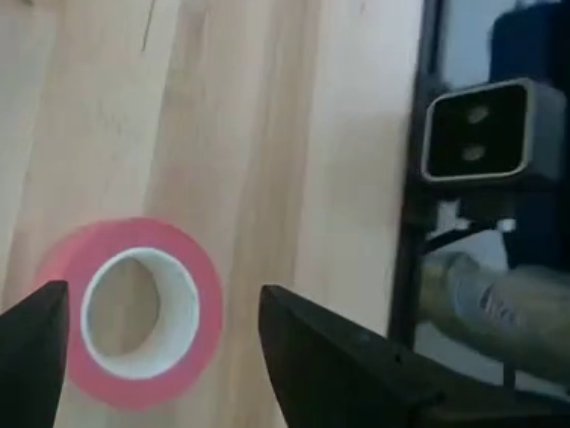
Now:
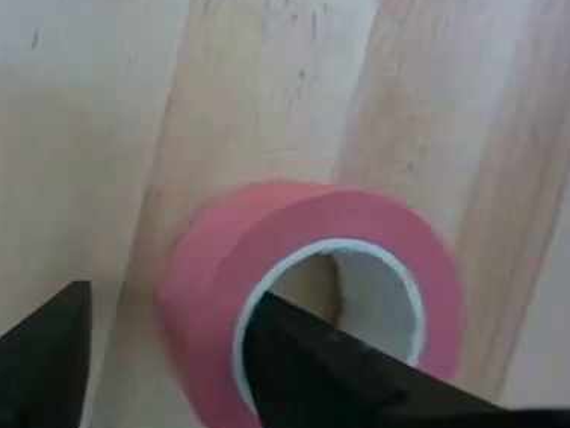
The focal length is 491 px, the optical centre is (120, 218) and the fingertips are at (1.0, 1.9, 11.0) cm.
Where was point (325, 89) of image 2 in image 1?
[126, 163]
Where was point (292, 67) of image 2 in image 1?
[107, 152]
